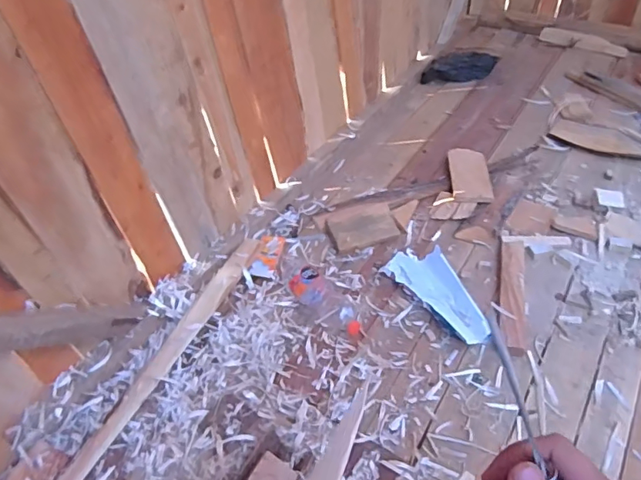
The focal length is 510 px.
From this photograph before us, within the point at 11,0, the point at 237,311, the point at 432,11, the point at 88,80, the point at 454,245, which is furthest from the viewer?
the point at 432,11

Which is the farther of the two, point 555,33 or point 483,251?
point 555,33

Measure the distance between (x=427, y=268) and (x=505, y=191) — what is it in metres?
0.326

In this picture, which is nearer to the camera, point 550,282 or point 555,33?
point 550,282

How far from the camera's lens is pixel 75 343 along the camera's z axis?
89.1 cm

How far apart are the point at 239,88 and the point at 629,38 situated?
1.531m

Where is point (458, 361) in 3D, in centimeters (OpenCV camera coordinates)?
(25.3, 22.4, 92.5)

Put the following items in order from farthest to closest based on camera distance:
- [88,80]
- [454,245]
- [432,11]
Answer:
[432,11]
[454,245]
[88,80]

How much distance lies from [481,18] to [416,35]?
495mm

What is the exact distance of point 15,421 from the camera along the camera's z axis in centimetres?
85.5

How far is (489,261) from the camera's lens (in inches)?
42.67

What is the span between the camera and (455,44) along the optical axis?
1823 millimetres

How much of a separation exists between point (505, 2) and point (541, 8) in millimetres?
138

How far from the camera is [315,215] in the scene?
1.228 metres

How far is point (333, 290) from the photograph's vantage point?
1043mm

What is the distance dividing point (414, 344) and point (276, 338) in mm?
264

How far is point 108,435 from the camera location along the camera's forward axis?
32.46 inches

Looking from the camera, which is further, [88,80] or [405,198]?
[405,198]

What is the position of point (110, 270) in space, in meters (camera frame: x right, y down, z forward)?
(-0.364, 0.053, 0.917)

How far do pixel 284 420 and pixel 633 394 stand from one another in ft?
1.986

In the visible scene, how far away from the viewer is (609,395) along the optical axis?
33.71 inches

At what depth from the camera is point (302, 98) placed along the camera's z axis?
4.094ft

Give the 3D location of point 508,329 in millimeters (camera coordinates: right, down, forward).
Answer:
(352, 168, 938)
